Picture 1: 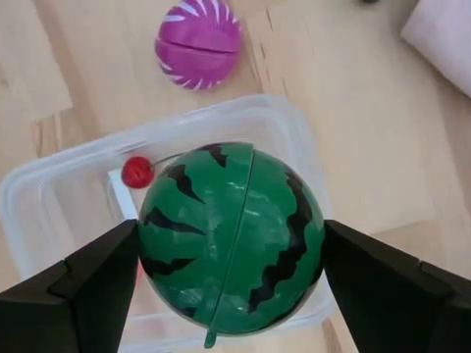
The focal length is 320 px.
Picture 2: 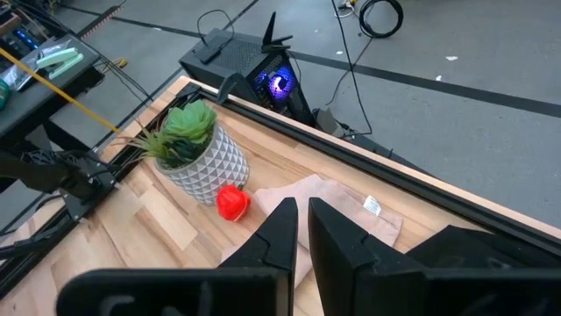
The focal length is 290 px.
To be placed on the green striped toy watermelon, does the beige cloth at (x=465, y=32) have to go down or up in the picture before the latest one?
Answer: Down.
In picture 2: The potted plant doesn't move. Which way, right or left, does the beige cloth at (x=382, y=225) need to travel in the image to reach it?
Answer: Left.
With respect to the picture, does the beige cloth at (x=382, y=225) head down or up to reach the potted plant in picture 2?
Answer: Up.
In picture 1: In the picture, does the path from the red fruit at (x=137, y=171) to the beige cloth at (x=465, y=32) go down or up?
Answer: Up.
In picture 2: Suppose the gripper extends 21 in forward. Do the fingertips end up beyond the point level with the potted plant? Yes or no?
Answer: Yes.
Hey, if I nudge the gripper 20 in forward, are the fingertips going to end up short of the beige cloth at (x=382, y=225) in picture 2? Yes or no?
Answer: No.
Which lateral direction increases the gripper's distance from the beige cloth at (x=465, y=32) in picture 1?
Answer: Left.
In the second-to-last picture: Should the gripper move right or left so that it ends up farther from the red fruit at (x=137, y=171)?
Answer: Right.
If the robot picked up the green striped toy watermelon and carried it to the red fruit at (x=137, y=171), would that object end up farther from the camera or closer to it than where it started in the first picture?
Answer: Farther.
